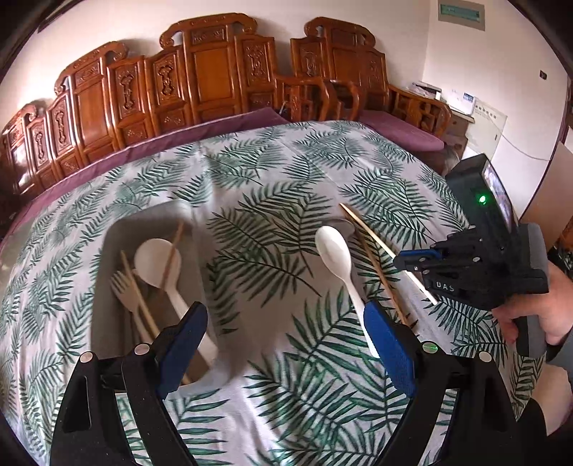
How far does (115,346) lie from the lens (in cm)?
14.9

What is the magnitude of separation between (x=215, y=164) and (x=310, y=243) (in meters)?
0.266

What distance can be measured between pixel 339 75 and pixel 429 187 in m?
1.140

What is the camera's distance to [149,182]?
0.369 metres

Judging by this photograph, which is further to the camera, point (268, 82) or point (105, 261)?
point (268, 82)

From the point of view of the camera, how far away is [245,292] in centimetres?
22.3

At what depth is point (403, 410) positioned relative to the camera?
0.136m

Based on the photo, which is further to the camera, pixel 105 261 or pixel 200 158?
pixel 200 158

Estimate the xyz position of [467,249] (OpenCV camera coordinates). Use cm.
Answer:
(18.8, 0.6, 17.2)

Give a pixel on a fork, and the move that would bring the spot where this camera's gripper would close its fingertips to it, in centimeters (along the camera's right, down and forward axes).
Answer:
(124,290), offset (-18.1, 1.8, 6.3)

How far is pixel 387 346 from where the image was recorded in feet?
0.275

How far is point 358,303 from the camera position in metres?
0.207

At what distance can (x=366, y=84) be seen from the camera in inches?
43.49

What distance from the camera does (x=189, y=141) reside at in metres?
0.778

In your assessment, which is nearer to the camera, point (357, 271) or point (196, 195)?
point (357, 271)

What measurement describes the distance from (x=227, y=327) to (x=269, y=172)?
0.277 metres

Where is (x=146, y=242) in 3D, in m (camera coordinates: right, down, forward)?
(-0.164, -0.001, 0.222)

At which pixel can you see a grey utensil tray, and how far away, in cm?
(158, 222), 24.5 cm

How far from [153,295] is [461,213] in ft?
1.681

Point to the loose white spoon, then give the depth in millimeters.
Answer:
[337, 255], 242 millimeters
